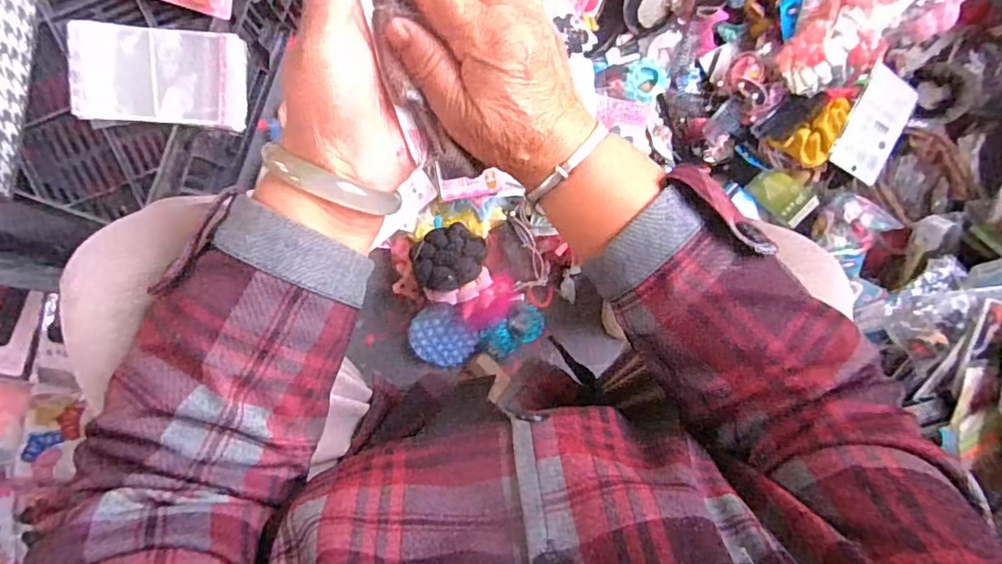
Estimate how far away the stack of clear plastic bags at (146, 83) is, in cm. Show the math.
Opposite edges: (67, 68), (247, 83)
Actual size ≈ 18.7 cm
Apparent size = √((247 − 67)² + (83 − 68)²) = 181 px
Focal length ≈ 550 px
Depth = focal length × actual size ÷ apparent size = 550 × 18.7 ÷ 181 = 56.8 cm
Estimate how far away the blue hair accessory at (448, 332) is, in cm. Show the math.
Opposite edges: (417, 313), (465, 361)
Actual size ≈ 10.0 cm
Apparent size = √((465 − 417)² + (361 − 313)²) = 68 px
Depth = focal length × actual size ÷ apparent size = 550 × 10.0 ÷ 68 = 80.9 cm
